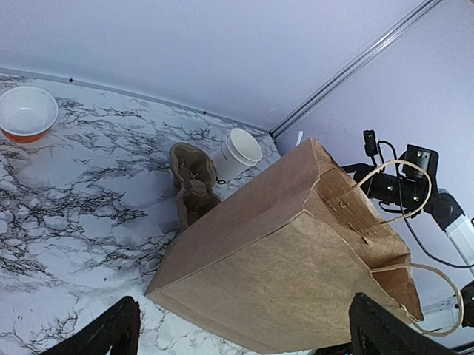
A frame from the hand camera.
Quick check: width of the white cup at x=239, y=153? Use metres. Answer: About 0.107 m
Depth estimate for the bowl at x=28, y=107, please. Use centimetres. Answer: About 31.7 cm
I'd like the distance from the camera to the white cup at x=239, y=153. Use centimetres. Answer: About 49.5 cm
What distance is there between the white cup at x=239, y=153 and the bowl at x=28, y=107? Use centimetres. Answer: About 42.0 cm
